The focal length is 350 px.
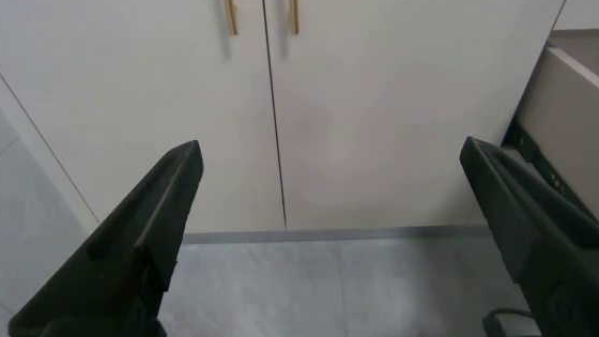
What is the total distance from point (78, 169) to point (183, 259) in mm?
318

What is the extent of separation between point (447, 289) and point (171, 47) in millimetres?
669

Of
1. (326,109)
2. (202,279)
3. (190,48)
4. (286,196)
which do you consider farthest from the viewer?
(202,279)

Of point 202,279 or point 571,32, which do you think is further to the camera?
point 202,279

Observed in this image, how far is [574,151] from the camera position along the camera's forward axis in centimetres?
42.7

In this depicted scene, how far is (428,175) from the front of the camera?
605 mm

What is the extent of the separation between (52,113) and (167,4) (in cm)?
25.0

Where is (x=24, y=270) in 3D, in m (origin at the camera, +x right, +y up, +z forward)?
(-0.429, -0.158, 0.554)

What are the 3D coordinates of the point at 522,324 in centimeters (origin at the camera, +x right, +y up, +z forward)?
(42.7, -29.9, 65.9)

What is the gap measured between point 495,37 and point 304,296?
569mm

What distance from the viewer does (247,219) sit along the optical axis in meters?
0.682

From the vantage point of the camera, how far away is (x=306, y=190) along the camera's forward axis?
62.9 centimetres

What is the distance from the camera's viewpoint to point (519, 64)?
1.509 feet

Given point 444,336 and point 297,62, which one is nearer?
point 297,62

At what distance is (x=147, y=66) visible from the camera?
458mm

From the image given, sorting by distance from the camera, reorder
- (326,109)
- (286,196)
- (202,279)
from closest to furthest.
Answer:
(326,109), (286,196), (202,279)

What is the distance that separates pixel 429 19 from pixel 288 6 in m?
0.170

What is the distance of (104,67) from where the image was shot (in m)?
0.458

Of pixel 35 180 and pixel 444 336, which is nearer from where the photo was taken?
pixel 35 180

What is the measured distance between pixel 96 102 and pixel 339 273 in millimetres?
554

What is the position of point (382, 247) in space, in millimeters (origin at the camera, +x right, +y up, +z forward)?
(188, -180, 796)

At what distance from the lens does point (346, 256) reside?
786 mm

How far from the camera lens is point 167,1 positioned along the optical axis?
402 mm
